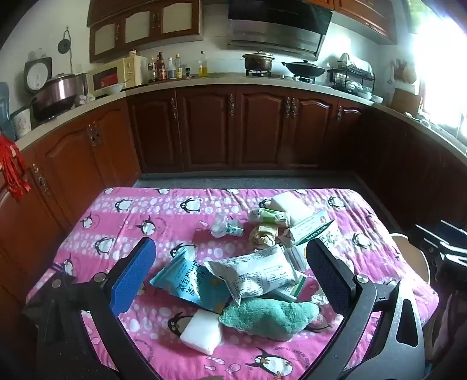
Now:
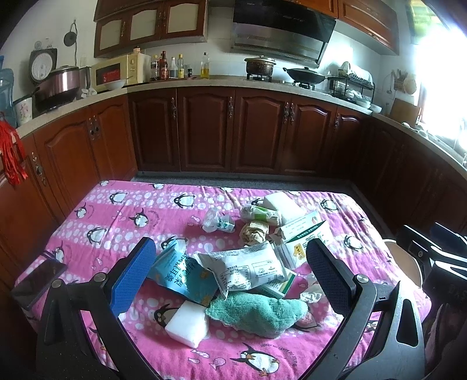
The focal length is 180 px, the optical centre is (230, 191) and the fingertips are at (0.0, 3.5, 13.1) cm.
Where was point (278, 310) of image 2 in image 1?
[290, 314]
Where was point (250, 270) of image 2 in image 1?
[262, 276]
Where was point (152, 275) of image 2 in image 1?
[163, 285]
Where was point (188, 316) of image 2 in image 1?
[202, 324]
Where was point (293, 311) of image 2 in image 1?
[305, 314]
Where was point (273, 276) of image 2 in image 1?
[284, 281]
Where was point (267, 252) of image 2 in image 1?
[277, 256]
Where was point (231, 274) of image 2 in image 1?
[242, 282]
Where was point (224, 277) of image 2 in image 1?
[236, 285]
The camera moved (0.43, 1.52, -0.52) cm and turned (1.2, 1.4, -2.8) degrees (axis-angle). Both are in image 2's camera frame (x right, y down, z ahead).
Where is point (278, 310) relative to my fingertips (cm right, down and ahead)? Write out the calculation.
In image 1: (290, 314)
Lens distortion: too large to triangulate
Estimated depth ~ 18.7 cm
Right of the camera ~ 6.1 cm
Down from the camera ~ 15.1 cm
Offset = (right, down, depth) - fingertips = (6.1, 15.1, 18.7) - (0.0, 3.5, 13.1) = (6.1, 11.6, 5.6) cm
Between the fingers? no
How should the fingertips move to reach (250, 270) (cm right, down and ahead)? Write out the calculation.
In image 1: (262, 276)
Lens distortion: too large to triangulate
Estimated depth ~ 22.4 cm
Right of the camera ~ 2.7 cm
Down from the camera ~ 10.6 cm
Offset = (right, down, depth) - fingertips = (2.7, 10.6, 22.4) - (0.0, 3.5, 13.1) = (2.7, 7.1, 9.3) cm
Between the fingers? no
